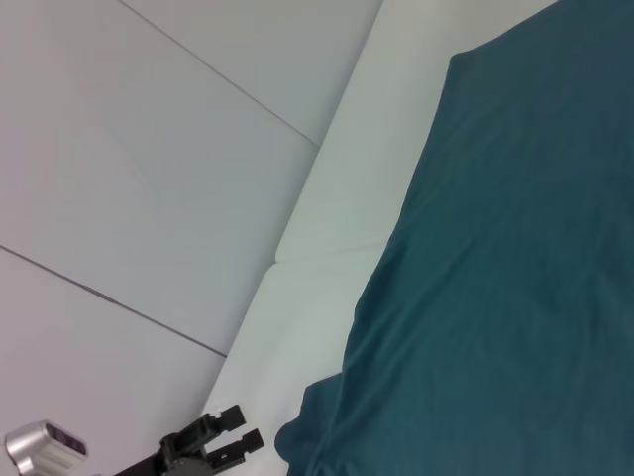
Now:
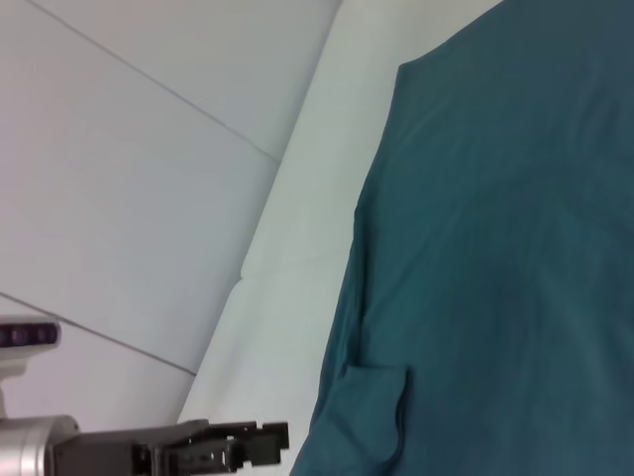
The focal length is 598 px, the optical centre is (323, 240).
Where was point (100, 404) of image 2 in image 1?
[133, 380]
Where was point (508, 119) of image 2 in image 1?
[570, 121]
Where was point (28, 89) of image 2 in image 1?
[74, 63]
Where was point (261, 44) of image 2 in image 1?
[306, 26]
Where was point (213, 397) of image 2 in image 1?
[244, 381]
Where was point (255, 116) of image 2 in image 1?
[296, 100]
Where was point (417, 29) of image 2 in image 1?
[471, 19]
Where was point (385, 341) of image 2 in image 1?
[428, 341]
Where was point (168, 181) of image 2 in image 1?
[208, 163]
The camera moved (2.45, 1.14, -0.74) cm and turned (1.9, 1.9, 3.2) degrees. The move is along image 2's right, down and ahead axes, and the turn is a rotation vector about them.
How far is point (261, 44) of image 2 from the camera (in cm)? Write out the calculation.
Same point in image 1: (306, 26)
Lens distortion: small
Corrected for the turn = (306, 26) rotated by (-1.9, -1.9, -3.2) degrees = (275, 50)
Shift in x = 275 - 261 = 14 px
Pixels from centre = 275 - 323 = -48 px
Depth = (focal length × move right - pixels from centre × move ahead) / shift = (598 × 2.45 - (-48) × (-0.74)) / 14 = (1465.1 - 35.52) / 14 = 1429.58 / 14 = 102.1 cm
